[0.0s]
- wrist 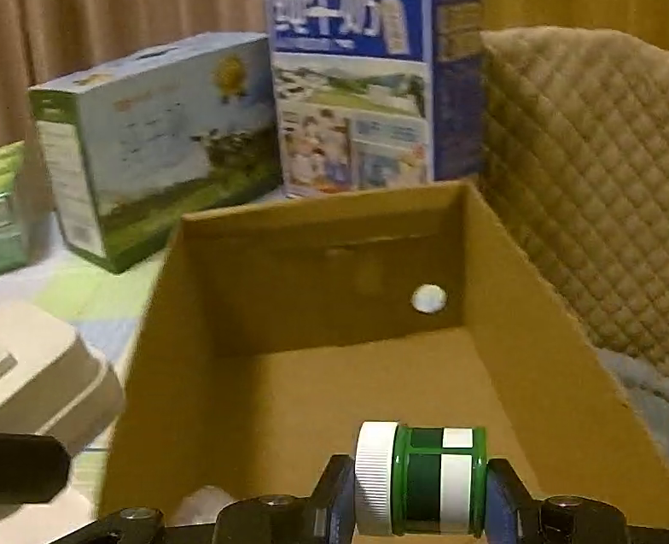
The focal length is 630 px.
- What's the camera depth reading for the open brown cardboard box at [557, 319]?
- About 30.4 cm
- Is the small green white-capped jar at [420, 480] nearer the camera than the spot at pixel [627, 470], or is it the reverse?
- The small green white-capped jar at [420, 480]
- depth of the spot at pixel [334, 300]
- About 49.2 cm
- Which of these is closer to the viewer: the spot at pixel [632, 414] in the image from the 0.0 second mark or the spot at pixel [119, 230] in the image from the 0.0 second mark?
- The spot at pixel [632, 414] in the image from the 0.0 second mark
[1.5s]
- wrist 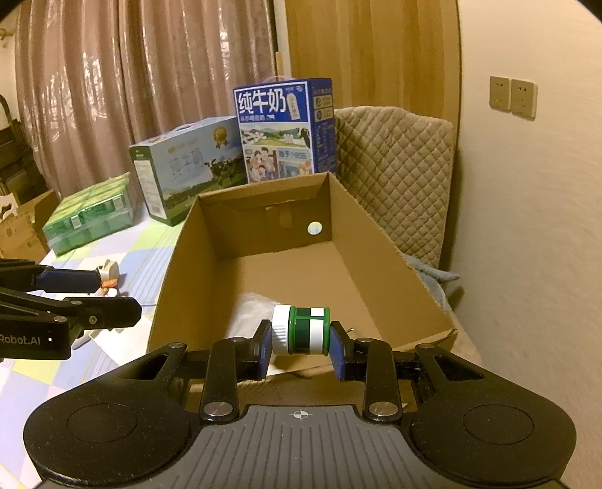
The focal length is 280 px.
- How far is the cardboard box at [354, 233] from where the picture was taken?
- About 36.3 cm
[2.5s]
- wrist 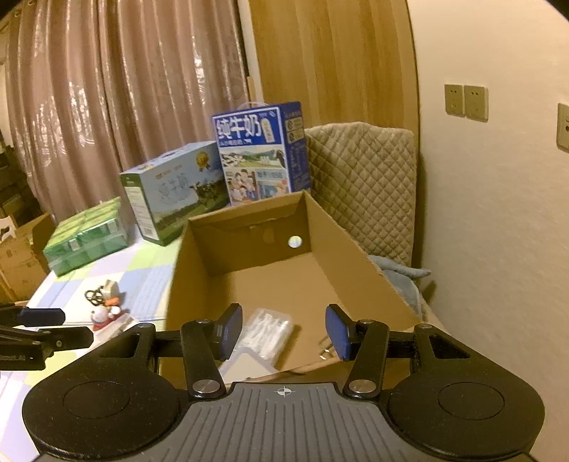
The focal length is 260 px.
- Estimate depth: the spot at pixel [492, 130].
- About 44.4 cm
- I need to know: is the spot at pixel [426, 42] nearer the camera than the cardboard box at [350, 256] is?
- No
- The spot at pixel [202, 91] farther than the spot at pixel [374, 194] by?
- About 49.1 cm
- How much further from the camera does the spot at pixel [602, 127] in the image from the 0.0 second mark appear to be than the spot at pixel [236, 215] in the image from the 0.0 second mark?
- About 25.5 cm
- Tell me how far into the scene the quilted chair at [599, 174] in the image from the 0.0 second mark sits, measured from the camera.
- About 73.2 cm
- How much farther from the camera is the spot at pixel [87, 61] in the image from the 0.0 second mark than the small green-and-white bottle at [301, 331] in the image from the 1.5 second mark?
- 137.8 cm
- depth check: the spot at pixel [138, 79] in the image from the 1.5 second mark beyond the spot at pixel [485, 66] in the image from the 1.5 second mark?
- Yes
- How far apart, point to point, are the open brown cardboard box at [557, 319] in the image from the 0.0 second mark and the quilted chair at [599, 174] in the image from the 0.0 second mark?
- About 49.9 cm
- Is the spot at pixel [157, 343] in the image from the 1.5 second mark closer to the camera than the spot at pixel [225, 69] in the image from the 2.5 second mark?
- Yes
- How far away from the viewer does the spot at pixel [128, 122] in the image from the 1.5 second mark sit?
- About 126.3 cm
